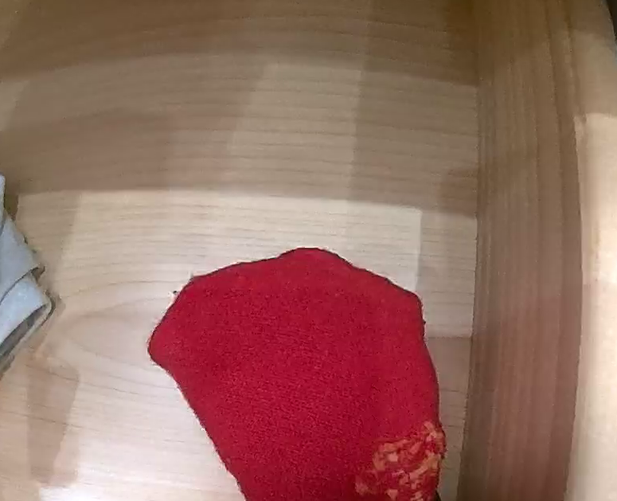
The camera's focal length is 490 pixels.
Question: Taking the red sock at column 314, row 412 as the reference, how far behind it is the spot at pixel column 13, row 104 in depth in cm?
Answer: 10.8 cm

Question: depth from camera for the spot at pixel column 267, row 123
Report lengths in cm.
Answer: 18.0 cm

Question: camera to the spot at pixel column 380, row 55 distance pls
Report lengths in cm.
Answer: 18.6 cm

Question: What's the distance from my viewpoint to the spot at pixel column 420, row 205 in cm?
Answer: 17.1 cm

Question: Checking: how far is the spot at pixel column 427, row 136 from my camera right now in cm?
Answer: 17.8 cm

Question: depth of the spot at pixel column 17, row 103
Report lengths in cm.
Answer: 18.7 cm

